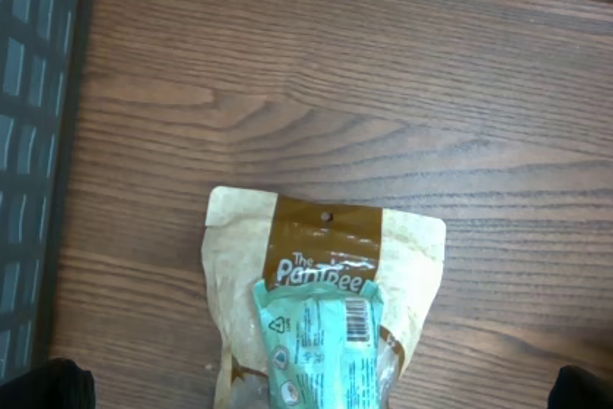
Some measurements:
claw tip to the teal packet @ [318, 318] distance ... 17.2 cm
the snack pouch @ [286, 241] lateral side vs the fingertips ... left
the snack pouch @ [286, 241] forward distance from tips along the approach axis ... 18.6 cm
